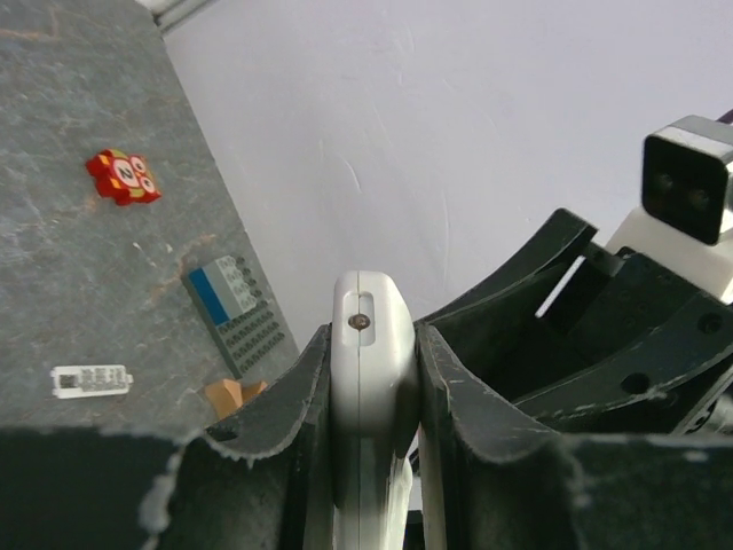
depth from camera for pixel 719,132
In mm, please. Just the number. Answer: 189
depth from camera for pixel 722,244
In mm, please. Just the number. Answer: 193
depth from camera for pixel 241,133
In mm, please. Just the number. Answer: 783
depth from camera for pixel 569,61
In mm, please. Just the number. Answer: 652
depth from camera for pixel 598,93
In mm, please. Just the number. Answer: 646
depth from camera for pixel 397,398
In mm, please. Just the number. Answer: 106
